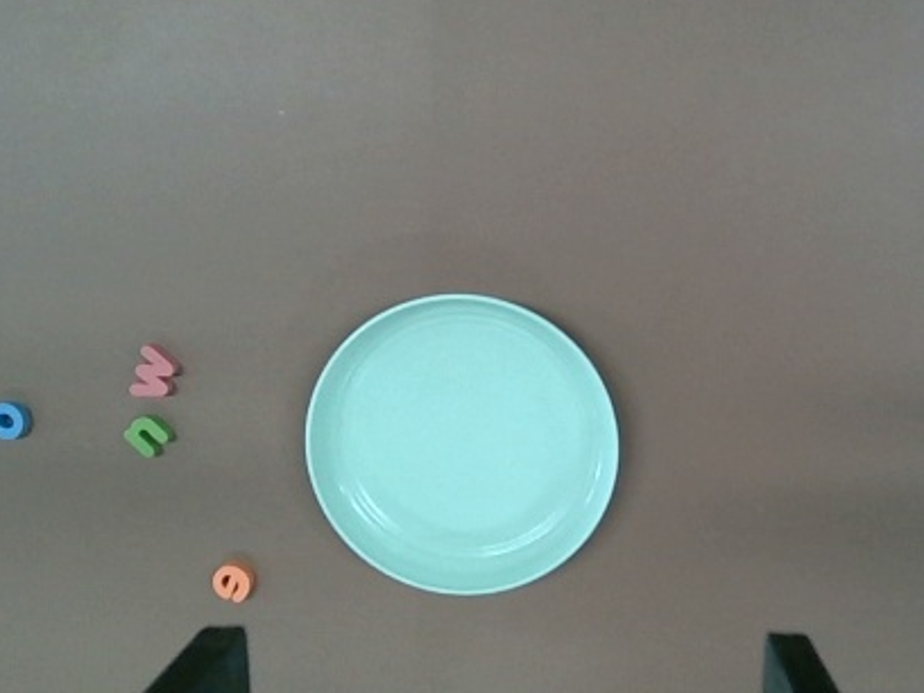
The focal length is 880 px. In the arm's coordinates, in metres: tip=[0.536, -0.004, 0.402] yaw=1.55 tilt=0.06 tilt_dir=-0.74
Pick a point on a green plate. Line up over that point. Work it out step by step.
Green plate: at (465, 445)
Where the gripper would land: (572, 327)
Offset right in the image ≈ -0.070 m
Offset up in the image ≈ -0.077 m
Image right, in the arm's axes = (cos(yaw), sin(yaw)) = (cos(1.55), sin(1.55)) = (0.021, 1.000)
Image up, in the arm's axes = (-sin(yaw), cos(yaw)) = (-1.000, 0.021)
Move = offset right * image right + offset up * image up = -0.070 * (0.021, 1.000) + (-0.077) * (-1.000, 0.021) = (0.076, -0.072) m
Target = tip + move = (0.536, -0.004) + (0.076, -0.072) = (0.612, -0.076) m
Distance to move = sqrt(0.076^2 + (-0.072)^2) = 0.105 m
Lined up before moving (within 0.02 m)? 0.105 >= 0.02, so no
